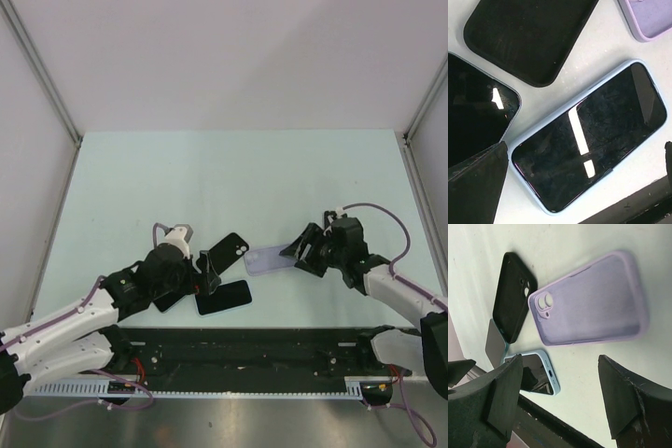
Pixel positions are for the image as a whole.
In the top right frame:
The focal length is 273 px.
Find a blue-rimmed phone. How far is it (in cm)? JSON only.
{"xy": [589, 135], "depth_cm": 23.5}
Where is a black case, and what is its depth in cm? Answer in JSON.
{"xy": [540, 6], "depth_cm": 21.8}
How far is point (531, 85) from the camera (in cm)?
21.6
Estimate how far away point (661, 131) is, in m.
0.282
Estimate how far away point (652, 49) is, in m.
0.271
